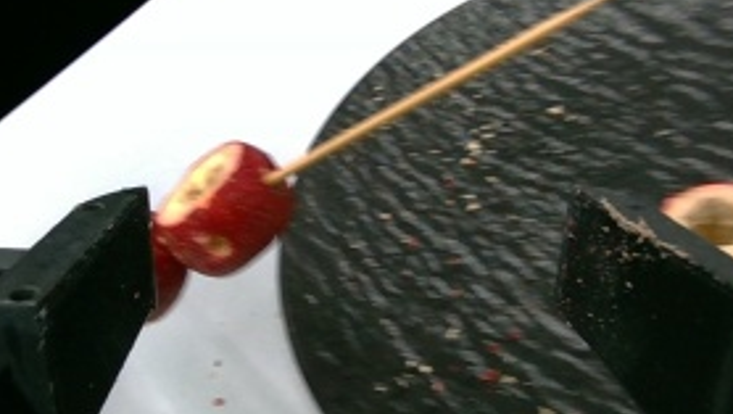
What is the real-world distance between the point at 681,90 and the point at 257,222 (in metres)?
0.137

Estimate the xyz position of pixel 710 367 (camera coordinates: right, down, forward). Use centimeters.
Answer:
(4.0, 1.9, 7.2)

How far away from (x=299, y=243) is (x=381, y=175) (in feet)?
0.128

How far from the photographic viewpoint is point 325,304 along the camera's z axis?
0.174 meters

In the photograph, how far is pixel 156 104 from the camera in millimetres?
338

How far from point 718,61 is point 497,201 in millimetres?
79

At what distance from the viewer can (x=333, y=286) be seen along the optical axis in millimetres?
179

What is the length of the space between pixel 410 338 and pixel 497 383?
0.026m

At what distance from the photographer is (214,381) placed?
198 mm

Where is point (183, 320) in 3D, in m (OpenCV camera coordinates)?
(-0.072, 0.045, 0.221)

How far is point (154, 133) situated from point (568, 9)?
0.223 m

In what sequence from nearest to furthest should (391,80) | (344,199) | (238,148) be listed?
1. (238,148)
2. (344,199)
3. (391,80)

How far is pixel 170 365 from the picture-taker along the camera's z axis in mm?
210

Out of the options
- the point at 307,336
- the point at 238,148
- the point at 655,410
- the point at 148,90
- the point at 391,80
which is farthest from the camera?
the point at 148,90

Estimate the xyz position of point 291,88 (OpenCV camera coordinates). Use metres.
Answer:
(-0.039, -0.061, 0.292)

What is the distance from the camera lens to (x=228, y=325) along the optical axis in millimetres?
210

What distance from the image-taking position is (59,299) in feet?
0.213

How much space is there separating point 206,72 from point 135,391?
0.199 metres

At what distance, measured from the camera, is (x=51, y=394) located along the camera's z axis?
2.52 inches

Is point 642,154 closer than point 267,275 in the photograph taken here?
Yes

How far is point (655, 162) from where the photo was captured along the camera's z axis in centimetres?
17.3

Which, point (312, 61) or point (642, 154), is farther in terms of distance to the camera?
point (312, 61)
